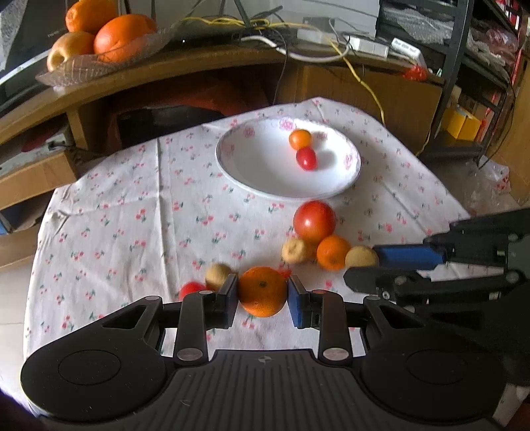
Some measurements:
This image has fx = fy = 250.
> If a printer prints this photo starting from its top edge, which of the orange near (262, 287) or the large red tomato near (313, 220) gets printed first?
a: the orange
b: the large red tomato
b
> Which of the large red tomato near (313, 220) or the orange near (262, 287) could a straight wire from the camera reach using the shorter length?
a: the large red tomato
b: the orange
b
